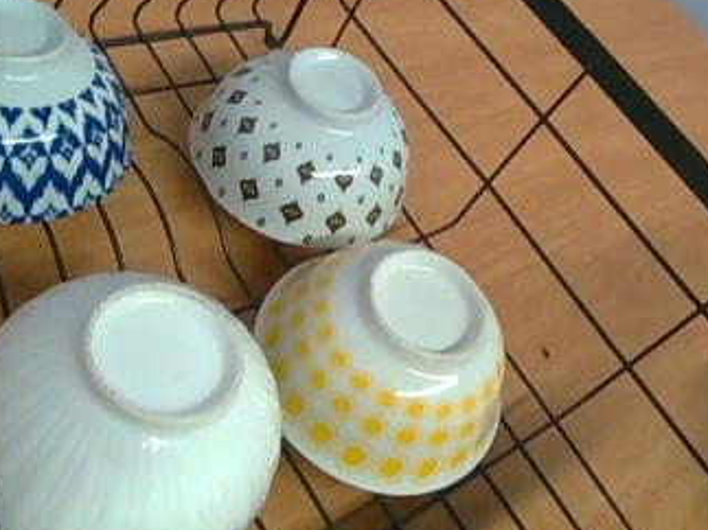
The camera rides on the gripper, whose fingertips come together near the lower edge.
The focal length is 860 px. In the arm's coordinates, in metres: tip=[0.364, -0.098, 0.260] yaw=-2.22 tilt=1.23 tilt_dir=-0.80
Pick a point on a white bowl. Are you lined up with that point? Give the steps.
White bowl: pixel (119, 428)
Going straight down, the gripper lands: below the picture
Error right in the picture: about -0.015 m
Error up in the picture: about 0.091 m
Picture right, in the arm's axes = (cos(yaw), sin(yaw)) = (cos(-2.22), sin(-2.22)) = (-0.605, -0.797)
Picture up, in the arm's axes = (-sin(yaw), cos(yaw)) = (0.797, -0.605)
Move = error right * picture right + error up * picture up = -0.015 * (-0.605, -0.797) + 0.091 * (0.797, -0.605) = (0.082, -0.043) m
Goal = tip + move = (0.364, -0.098) + (0.082, -0.043) = (0.446, -0.141) m
Length of the move = sqrt(0.082^2 + (-0.043)^2) = 0.093 m
Lined up (within 0.02 m)? 0.093 >= 0.02, so no
